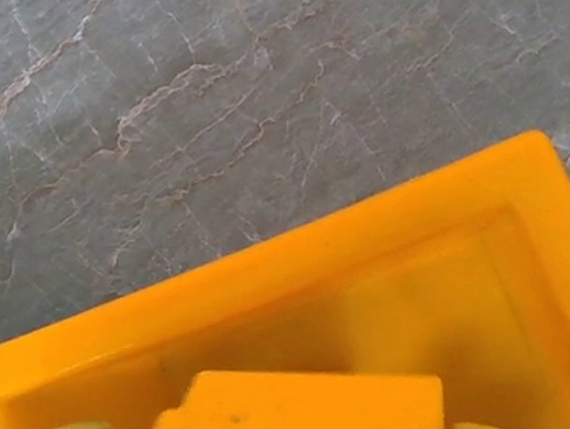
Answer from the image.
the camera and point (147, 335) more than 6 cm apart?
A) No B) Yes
B
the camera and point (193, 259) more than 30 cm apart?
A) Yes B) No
B
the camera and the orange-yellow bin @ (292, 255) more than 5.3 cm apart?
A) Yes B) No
A
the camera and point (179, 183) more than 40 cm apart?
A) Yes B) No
B
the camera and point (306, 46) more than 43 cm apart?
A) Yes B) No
B
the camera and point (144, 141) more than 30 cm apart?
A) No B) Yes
A
